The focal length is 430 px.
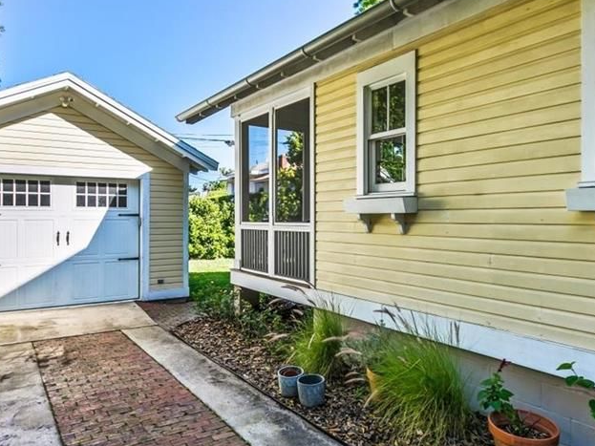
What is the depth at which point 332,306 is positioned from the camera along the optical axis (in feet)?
17.4

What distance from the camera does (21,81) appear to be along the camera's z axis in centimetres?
753

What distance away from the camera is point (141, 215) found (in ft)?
29.1

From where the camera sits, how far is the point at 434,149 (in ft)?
13.8

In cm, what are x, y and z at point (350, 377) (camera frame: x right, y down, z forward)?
(54, 163, 459)

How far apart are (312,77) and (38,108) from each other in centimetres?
543

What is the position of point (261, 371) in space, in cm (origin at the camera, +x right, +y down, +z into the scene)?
(-43, 173, 502)

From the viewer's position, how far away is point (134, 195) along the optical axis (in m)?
8.86

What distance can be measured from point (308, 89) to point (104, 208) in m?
5.06

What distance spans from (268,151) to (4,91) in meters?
4.68

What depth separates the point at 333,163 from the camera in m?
5.46

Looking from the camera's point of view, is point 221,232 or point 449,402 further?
point 221,232

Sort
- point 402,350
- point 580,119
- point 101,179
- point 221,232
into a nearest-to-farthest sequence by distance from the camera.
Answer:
point 580,119, point 402,350, point 101,179, point 221,232

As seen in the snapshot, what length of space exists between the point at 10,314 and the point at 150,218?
304cm

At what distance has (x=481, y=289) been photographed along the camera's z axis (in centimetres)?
380

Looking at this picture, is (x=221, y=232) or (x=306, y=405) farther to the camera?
(x=221, y=232)

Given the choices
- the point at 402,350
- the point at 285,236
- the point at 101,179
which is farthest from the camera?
the point at 101,179

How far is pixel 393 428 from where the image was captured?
3.56 m

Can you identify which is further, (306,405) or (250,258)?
(250,258)

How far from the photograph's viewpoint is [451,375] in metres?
3.46

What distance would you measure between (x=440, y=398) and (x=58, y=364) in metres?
4.43

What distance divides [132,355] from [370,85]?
4.50 m

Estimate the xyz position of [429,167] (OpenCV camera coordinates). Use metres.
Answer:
(1.27, -0.54, 4.26)
